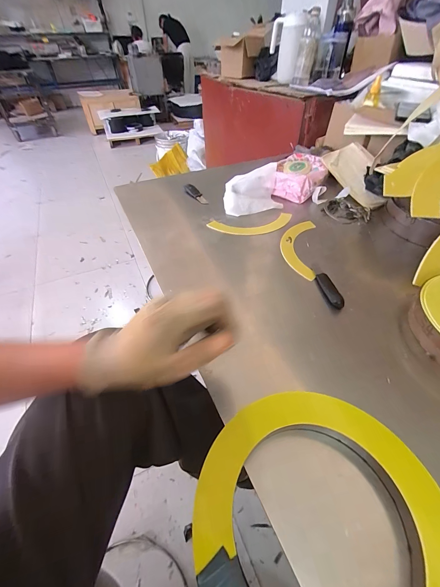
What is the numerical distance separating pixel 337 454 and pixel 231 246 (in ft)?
1.268

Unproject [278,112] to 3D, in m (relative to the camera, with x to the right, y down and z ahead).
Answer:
(0.264, -0.822, 1.173)

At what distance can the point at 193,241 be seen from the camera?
54.0 cm

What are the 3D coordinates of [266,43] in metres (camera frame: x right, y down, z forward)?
(0.216, -1.167, 1.210)

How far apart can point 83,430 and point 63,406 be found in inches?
1.70

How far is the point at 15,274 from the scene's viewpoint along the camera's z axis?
5.360ft

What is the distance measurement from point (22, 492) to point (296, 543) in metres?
0.322

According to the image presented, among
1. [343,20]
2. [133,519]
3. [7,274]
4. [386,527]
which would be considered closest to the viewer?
[386,527]

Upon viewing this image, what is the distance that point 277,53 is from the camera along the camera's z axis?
1.172 m

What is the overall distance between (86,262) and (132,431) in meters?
1.532

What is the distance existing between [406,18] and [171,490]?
171.0 cm

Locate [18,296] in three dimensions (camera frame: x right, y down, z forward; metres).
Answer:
(-1.214, 0.019, 1.560)

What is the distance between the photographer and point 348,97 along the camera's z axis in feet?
2.776

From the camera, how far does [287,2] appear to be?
1.540 m

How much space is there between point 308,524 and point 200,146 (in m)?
2.536

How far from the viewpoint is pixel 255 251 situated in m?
0.520

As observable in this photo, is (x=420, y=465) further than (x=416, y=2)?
No

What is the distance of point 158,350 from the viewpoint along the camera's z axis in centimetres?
23.2

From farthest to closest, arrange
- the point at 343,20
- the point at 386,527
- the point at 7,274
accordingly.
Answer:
the point at 7,274 > the point at 343,20 > the point at 386,527

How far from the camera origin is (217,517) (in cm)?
21.8

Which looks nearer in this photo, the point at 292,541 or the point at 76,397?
the point at 292,541

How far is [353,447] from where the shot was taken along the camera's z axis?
26.9cm

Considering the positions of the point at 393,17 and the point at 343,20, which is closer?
the point at 393,17
